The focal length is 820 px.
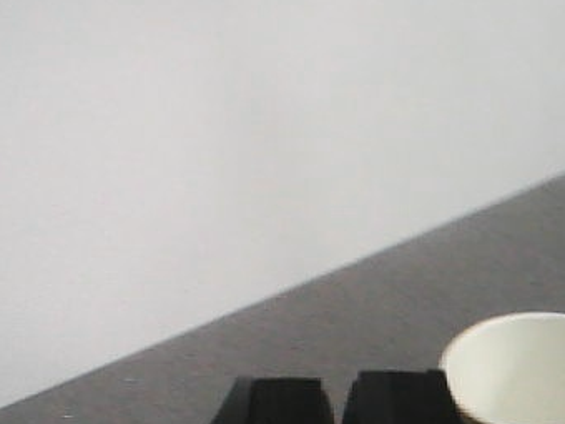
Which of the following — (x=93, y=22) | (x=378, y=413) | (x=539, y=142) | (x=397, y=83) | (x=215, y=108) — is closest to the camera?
(x=378, y=413)

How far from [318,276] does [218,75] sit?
0.208m

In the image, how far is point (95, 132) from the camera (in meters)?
0.629

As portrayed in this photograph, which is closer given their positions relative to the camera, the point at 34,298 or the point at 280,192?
the point at 34,298

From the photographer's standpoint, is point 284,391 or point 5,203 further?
point 5,203

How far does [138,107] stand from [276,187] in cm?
13.9

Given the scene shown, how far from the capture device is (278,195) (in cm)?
71.0

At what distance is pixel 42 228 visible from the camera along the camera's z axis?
627 millimetres

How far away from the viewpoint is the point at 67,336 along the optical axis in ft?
2.151

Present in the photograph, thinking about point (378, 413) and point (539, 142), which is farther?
point (539, 142)

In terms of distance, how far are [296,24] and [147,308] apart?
0.265 m

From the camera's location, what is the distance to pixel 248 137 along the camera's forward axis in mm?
686

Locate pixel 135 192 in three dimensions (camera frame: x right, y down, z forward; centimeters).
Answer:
(-11.5, -1.5, 65.3)

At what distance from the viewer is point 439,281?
2.297ft

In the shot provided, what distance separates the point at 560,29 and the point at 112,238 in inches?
19.19

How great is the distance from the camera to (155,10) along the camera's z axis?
629mm

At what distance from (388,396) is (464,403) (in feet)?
0.922

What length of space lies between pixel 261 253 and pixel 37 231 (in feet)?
0.617

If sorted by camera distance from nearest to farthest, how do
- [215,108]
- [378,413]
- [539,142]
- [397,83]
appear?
[378,413] → [215,108] → [397,83] → [539,142]

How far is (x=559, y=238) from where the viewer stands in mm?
722

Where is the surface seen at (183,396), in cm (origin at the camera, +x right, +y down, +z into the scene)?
(-7.5, 14.1, 62.9)

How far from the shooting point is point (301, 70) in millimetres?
694

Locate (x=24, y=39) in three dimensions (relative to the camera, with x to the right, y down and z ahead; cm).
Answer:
(-18.0, -12.1, 59.2)
